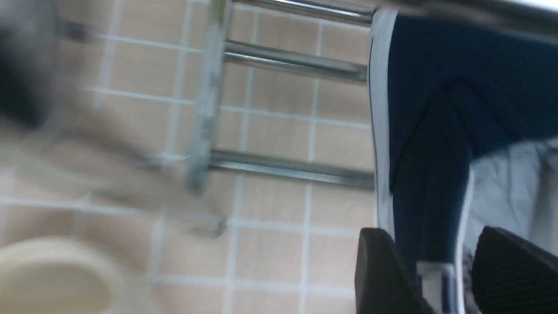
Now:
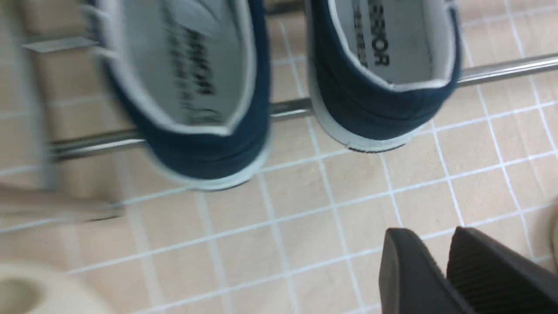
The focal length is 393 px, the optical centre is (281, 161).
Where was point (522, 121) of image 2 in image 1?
out of view
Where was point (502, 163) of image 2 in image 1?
out of view
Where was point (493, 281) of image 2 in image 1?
on the gripper
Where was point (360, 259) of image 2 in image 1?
out of view
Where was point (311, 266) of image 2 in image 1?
out of view
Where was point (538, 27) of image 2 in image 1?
out of view
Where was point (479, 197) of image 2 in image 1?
out of view
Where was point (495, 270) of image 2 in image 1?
on the gripper
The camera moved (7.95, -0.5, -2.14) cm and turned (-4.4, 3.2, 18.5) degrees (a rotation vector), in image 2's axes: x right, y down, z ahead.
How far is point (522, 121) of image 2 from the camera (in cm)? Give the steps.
Match in image 1: out of view, so can't triangulate
Depth by eye ~ 33.1 cm
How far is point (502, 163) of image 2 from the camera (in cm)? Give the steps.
Match in image 1: out of view, so can't triangulate
Depth by eye ~ 32.4 cm
